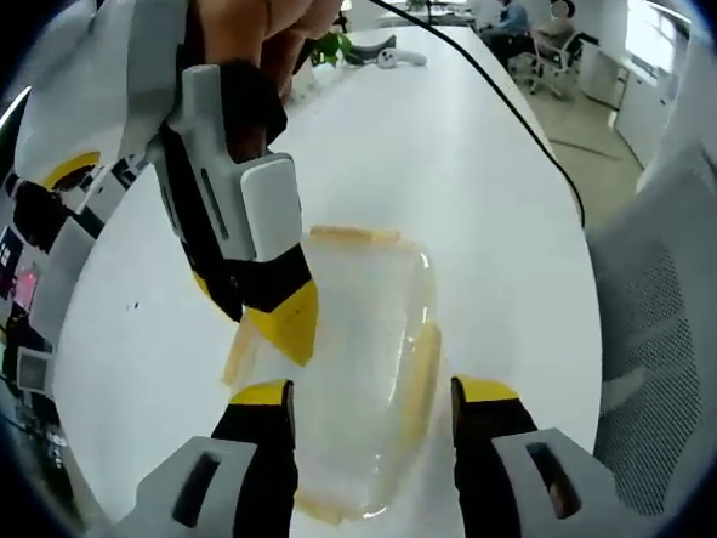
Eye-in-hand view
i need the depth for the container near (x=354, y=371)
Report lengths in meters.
0.195
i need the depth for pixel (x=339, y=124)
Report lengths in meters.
0.397
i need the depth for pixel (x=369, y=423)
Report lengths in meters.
0.171
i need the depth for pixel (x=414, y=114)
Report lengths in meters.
0.369
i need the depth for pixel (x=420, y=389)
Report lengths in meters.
0.176
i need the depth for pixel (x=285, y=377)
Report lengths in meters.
0.203
